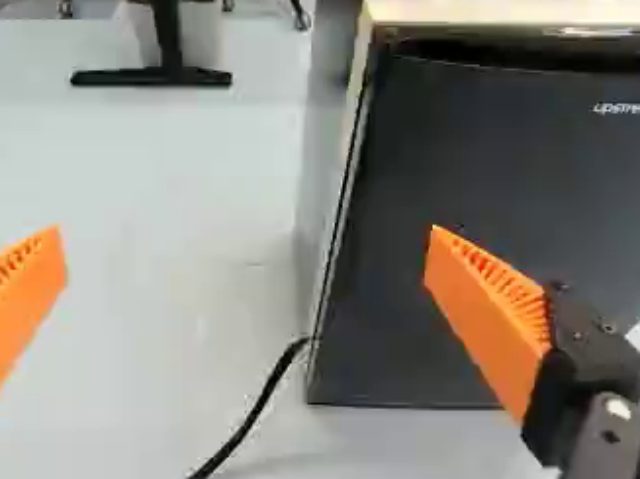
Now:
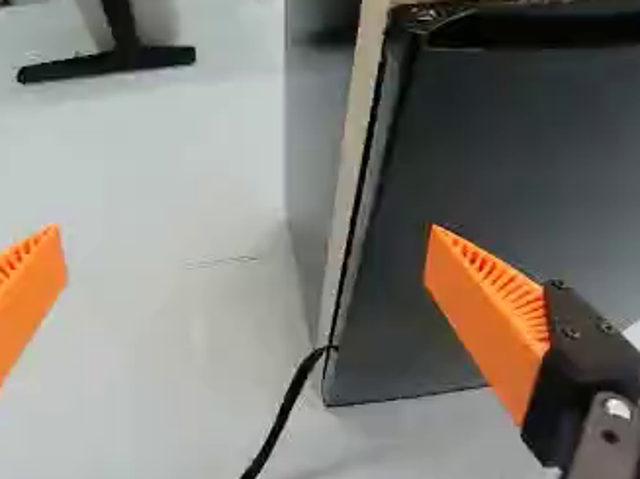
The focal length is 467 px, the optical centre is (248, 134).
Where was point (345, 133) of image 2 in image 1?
[341, 132]
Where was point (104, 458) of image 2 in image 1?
[100, 415]
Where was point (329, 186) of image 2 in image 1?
[328, 183]
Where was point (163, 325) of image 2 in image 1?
[169, 309]
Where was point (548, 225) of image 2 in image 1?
[501, 228]
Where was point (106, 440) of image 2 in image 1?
[104, 401]
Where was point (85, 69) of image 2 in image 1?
[131, 80]
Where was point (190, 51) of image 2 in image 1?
[228, 76]
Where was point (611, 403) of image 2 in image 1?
on the gripper
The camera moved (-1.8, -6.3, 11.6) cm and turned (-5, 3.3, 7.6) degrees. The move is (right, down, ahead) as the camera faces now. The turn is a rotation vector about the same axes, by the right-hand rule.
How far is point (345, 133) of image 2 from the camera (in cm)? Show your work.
Same point in image 1: (341, 132)
Lens distortion: small
Without the rotation = (341, 132) rotated by (5, -3.3, -7.6) degrees = (310, 81)
Shift in y = 81 - 133 = -52 px
Pixels from centre = 81 - 134 = -53 px
Depth = (focal length · move down - pixels from centre · move ahead) / shift = (467 · (-6.3) - (-53) · 11.6) / (-52) = (-2942.1 - (-614.8)) / (-52) = -2327.3 / (-52) = 44.8 cm
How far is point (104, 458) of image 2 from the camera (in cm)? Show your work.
Same point in image 1: (100, 415)
Lens distortion: small
Without the rotation = (100, 415) rotated by (5, -3.3, -7.6) degrees = (113, 384)
Shift in y = 384 - 458 = -74 px
Pixels from centre = 384 - 134 = 250 px
Depth = (focal length · move down - pixels from centre · move ahead) / shift = (467 · (-6.3) - 250 · 11.6) / (-74) = (-2942.1 - 2900) / (-74) = -5842.1 / (-74) = 78.9 cm
